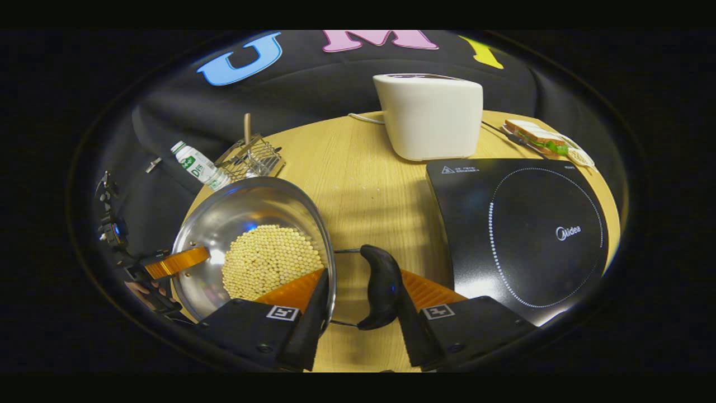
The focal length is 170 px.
**From the camera's point of view, is the spot at x=451, y=221 or the spot at x=338, y=103 farther away?**
the spot at x=338, y=103

**From the camera's point of view, is the spot at x=255, y=282 or the spot at x=484, y=139 farther away?**
the spot at x=484, y=139

**From the camera's point of view, is the spot at x=358, y=212 or the spot at x=488, y=225 farther away?**
the spot at x=358, y=212

**Quick check: how far is the spot at x=484, y=139 from the spot at x=255, y=282? A rough figure will do.**
48 centimetres

**Give the depth of the spot at x=470, y=222 relative to the camera. A rough figure will do.**
12 centimetres

**Say how far the spot at x=338, y=103 is from the spot at x=488, y=225. A rough figure will do.**
62 centimetres

